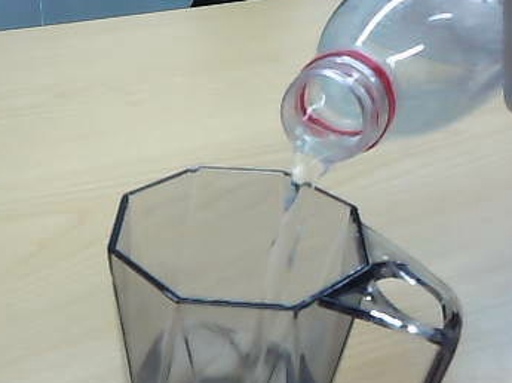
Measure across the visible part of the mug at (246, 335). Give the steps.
True span ≈ 10.0 cm
Edges: (126, 356), (455, 300)
Span in the image = √((455 - 126)² + (356 - 300)²) = 334 px
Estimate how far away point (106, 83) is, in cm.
57.8
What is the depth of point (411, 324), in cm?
18.6
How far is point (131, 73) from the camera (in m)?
0.598
